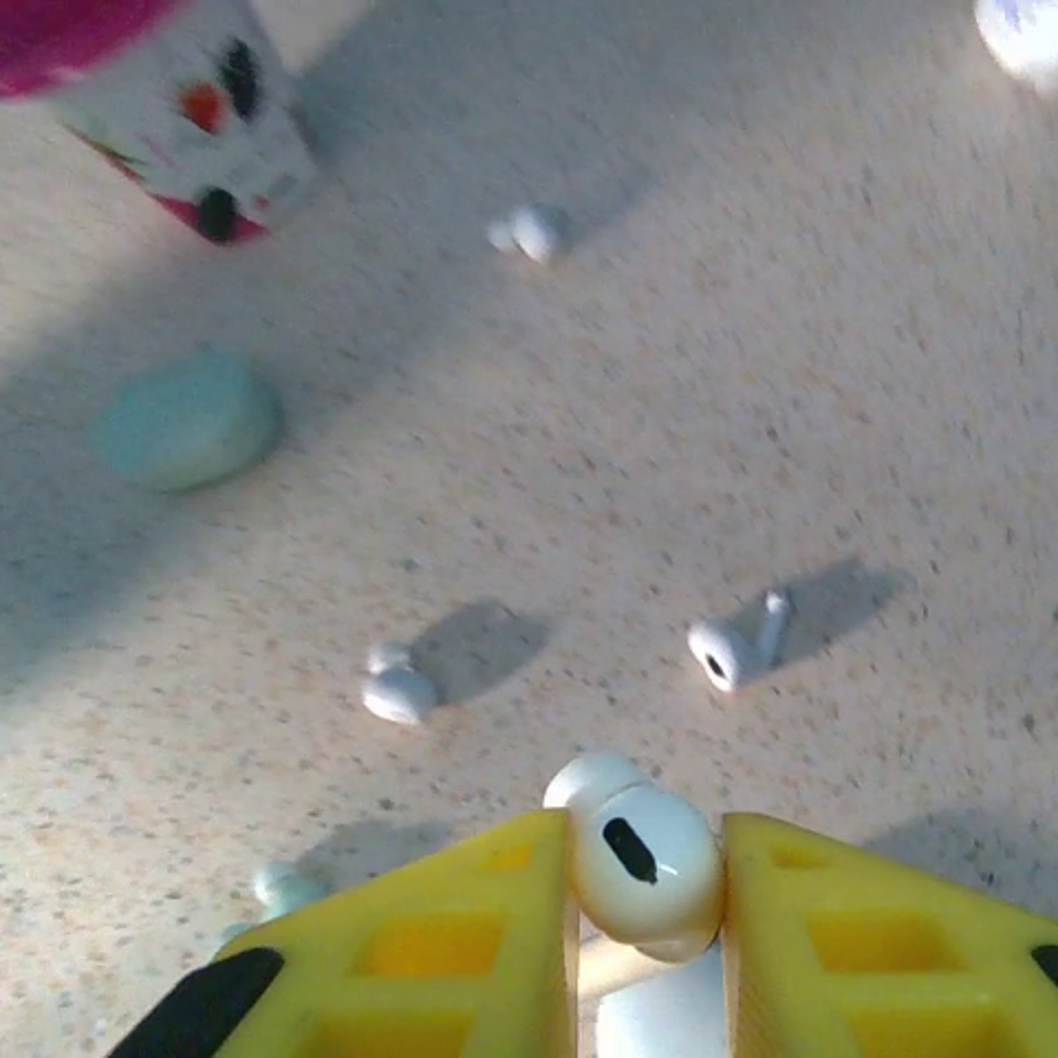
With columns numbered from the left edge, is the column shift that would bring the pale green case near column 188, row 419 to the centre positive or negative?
positive
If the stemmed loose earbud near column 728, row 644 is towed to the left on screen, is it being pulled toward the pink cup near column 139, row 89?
yes
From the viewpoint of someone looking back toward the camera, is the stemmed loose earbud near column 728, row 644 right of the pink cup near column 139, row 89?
no
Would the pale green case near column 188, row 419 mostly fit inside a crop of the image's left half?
yes
